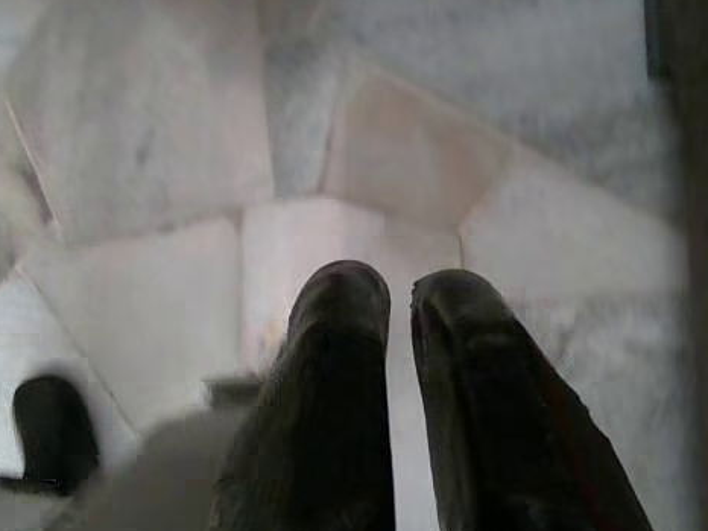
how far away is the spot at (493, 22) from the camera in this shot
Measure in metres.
0.632
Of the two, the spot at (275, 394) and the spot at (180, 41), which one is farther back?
spot at (180, 41)
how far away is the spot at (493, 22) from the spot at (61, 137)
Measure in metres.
0.474
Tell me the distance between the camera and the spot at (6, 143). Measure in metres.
0.660
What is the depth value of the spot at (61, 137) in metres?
0.657
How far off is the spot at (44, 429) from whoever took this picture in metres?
0.656
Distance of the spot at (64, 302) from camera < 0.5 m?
No.
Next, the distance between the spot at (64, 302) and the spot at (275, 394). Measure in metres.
0.664
